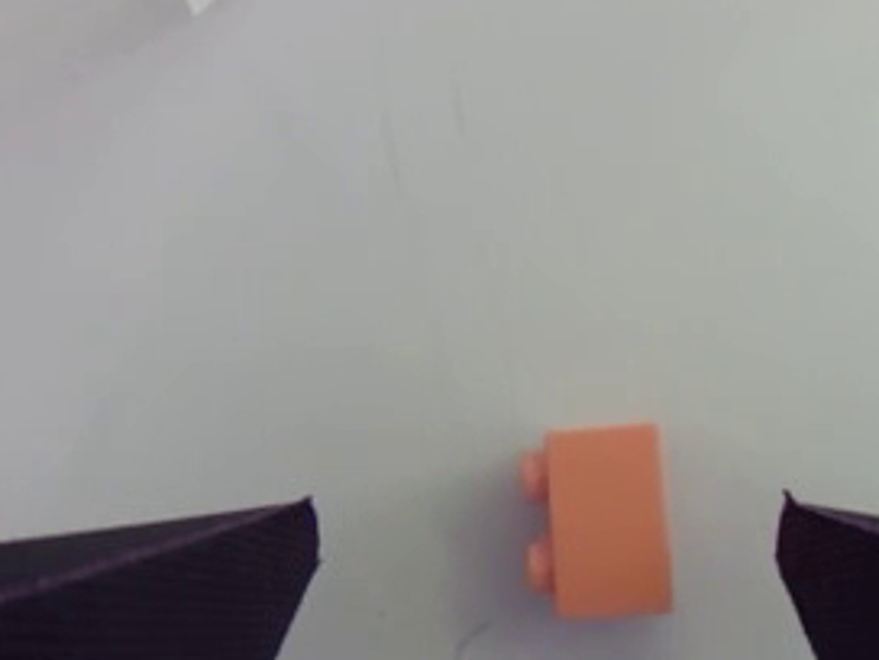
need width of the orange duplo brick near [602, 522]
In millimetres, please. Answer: 21 mm
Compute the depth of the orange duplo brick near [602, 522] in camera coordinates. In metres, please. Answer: 0.115 m
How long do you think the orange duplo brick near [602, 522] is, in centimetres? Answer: 3.2 cm
